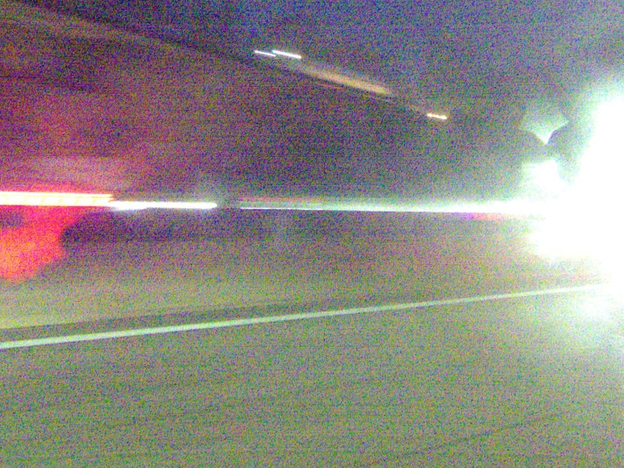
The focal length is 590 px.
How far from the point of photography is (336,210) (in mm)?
12156

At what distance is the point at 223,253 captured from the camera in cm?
854

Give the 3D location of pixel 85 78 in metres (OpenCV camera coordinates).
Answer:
(-9.02, -5.97, 23.59)

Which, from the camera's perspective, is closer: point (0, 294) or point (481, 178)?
point (0, 294)

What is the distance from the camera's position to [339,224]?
11349 mm

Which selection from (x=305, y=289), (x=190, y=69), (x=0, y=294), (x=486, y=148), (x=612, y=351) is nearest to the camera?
(x=612, y=351)

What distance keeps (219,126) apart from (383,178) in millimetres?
9800

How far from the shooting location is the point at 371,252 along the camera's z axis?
996 cm

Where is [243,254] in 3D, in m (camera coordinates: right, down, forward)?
(-1.00, 0.28, 8.71)

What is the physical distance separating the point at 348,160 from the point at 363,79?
18.8 metres

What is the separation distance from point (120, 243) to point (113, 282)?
0.49 meters

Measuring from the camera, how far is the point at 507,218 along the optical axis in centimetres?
1416

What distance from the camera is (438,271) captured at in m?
10.8

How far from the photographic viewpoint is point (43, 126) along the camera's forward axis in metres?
21.9

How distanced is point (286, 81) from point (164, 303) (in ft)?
87.2

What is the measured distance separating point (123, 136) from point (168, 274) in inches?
724

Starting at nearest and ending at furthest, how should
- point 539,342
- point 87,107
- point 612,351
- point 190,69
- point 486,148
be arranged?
point 612,351
point 539,342
point 87,107
point 190,69
point 486,148

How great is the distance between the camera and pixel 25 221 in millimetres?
8600

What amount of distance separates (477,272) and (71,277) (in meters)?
7.21

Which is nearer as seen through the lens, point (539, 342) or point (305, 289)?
point (539, 342)

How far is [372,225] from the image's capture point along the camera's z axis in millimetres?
11232

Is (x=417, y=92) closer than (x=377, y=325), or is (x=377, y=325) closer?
(x=377, y=325)

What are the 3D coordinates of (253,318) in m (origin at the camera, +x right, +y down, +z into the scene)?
(-0.74, 1.03, 7.64)
